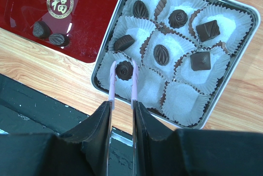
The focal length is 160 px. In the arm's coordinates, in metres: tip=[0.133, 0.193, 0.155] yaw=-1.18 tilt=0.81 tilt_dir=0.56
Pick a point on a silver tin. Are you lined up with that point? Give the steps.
Silver tin: pixel (252, 35)
Spot straight below the gripper: (135, 90)
Gap right in the image: about 0.155 m
Gap up in the image: about 0.077 m
Image right, in the arm's axes = (cos(yaw), sin(yaw)) = (cos(-1.18), sin(-1.18)) = (0.381, -0.925)
Image up, in the arm's axes = (-sin(yaw), cos(yaw)) = (0.925, 0.381)
Move = gap right * image right + gap up * image up = 0.155 * (0.381, -0.925) + 0.077 * (0.925, 0.381) = (0.130, -0.114) m
New position = tip + move = (0.133, 0.193) + (0.130, -0.114) = (0.263, 0.079) m
Distance to move = sqrt(0.130^2 + (-0.114)^2) = 0.173 m
Lined up (within 0.02 m)? 0.173 >= 0.02, so no
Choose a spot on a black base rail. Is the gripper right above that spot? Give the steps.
Black base rail: pixel (22, 106)
Spot straight below the gripper: (135, 90)
Gap right in the image: about -0.241 m
Gap up in the image: about -0.037 m
Image right, in the arm's axes = (cos(yaw), sin(yaw)) = (cos(-1.18), sin(-1.18)) = (0.381, -0.925)
Image up, in the arm's axes = (-sin(yaw), cos(yaw)) = (0.925, 0.381)
Move = gap right * image right + gap up * image up = -0.241 * (0.381, -0.925) + (-0.037) * (0.925, 0.381) = (-0.126, 0.209) m
New position = tip + move = (0.133, 0.193) + (-0.126, 0.209) = (0.007, 0.402) m
Distance to move = sqrt((-0.126)^2 + 0.209^2) = 0.244 m
Lined up (within 0.02 m)? 0.244 >= 0.02, so no
